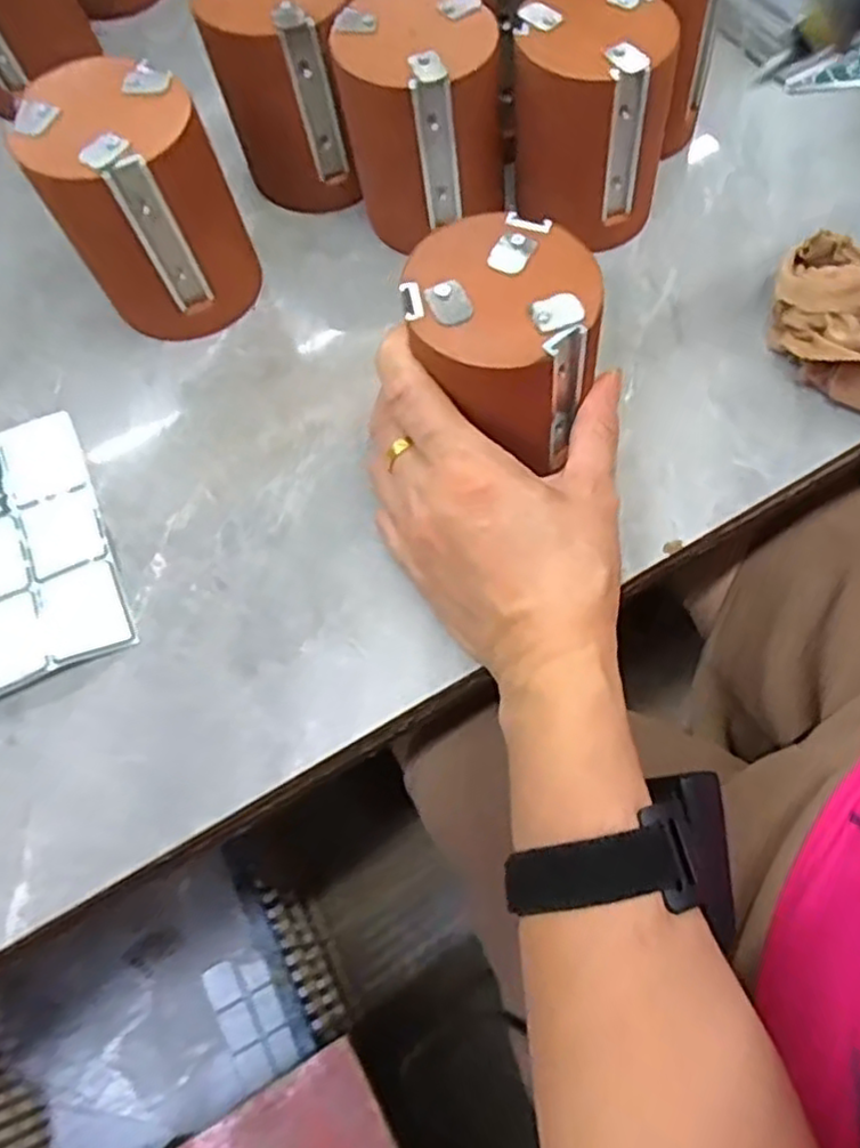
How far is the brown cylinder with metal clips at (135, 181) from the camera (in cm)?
37.7
